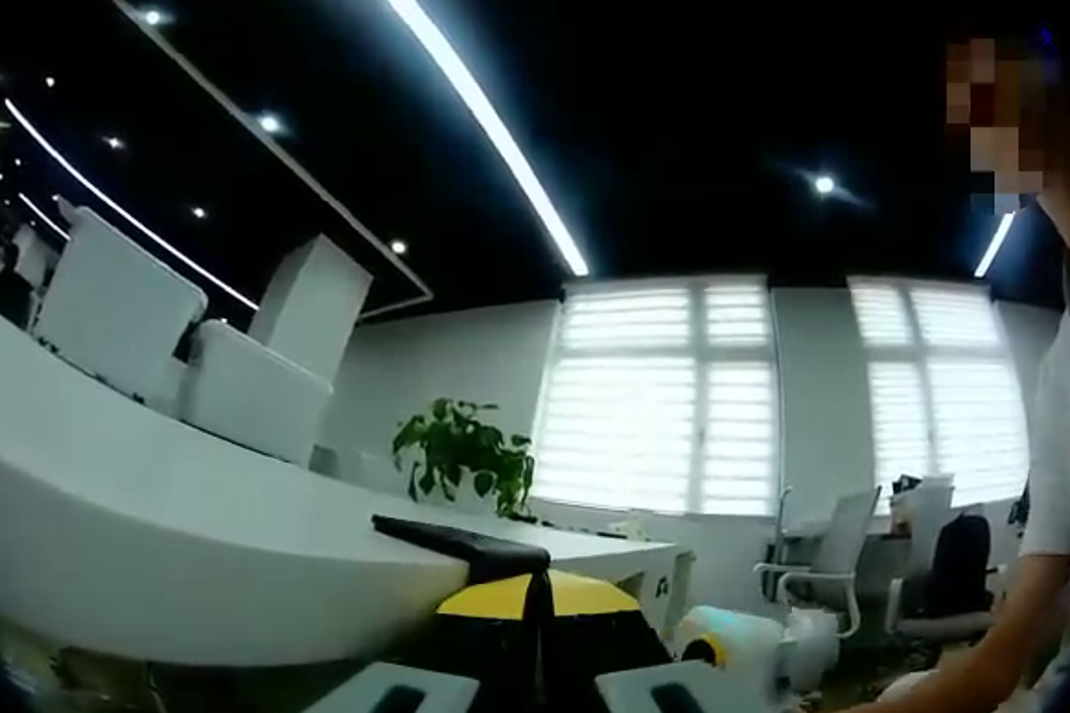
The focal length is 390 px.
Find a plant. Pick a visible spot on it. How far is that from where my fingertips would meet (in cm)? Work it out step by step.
Where the fingertips would meet: pixel (531, 534), depth ≈ 12.4 cm
Plant: pixel (455, 443), depth ≈ 101.7 cm
Ahead = object depth - fingertip depth = 101.7 - 12.4 = 89.3 cm
Right of the fingertips ≈ -22.0 cm
Down from the fingertips ≈ 10.6 cm
Straight-line distance = sqrt(ahead^2 + right^2 + down^2) = sqrt(89.3^2 + (-22.0)^2 + 10.6^2) = 92.6 cm
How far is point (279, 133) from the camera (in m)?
1.943
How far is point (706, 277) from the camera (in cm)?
276.2
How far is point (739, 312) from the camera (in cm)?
252.3
